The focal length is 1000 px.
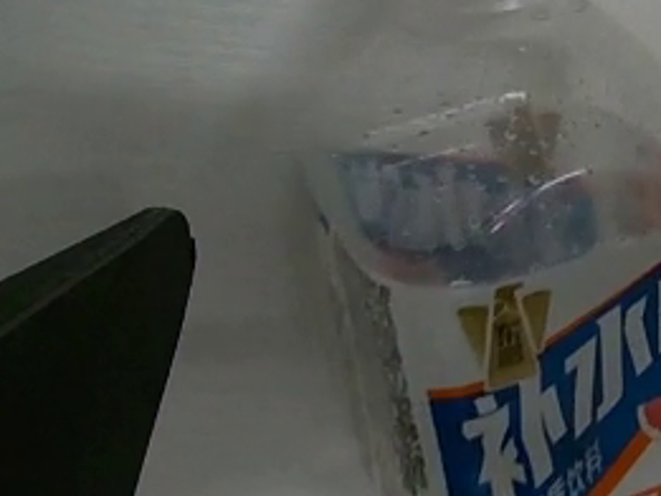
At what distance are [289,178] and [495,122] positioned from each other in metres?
0.058

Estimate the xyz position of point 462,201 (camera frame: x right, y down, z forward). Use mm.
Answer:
(19, -7, 145)

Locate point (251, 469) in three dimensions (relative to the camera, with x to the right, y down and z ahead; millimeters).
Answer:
(-16, 47, 228)

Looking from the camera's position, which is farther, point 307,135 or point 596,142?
point 307,135

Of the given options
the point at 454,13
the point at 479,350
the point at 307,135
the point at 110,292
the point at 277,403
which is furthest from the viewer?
the point at 277,403

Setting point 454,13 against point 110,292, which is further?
point 454,13

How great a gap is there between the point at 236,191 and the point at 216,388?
0.145 ft

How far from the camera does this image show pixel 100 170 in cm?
18.8

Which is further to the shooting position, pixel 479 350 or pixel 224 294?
pixel 224 294

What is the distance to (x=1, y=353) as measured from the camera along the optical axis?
0.102 m

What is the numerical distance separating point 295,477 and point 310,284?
0.159ft

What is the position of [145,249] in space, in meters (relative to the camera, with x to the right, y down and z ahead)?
(-0.024, 0.000, 0.140)

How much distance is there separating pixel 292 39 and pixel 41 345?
9.2 centimetres

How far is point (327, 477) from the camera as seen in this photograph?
0.235 metres

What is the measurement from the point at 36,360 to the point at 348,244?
0.062 meters

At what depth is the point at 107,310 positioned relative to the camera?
128 mm

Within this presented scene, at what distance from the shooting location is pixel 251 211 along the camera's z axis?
0.655ft

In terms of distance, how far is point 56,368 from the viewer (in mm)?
115

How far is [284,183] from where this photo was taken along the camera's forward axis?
0.651ft

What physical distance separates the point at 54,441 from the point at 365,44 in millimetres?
102

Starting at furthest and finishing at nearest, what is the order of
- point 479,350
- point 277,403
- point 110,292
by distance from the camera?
point 277,403
point 479,350
point 110,292

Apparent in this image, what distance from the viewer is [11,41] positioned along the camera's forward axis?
174mm

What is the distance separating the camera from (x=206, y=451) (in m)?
0.223
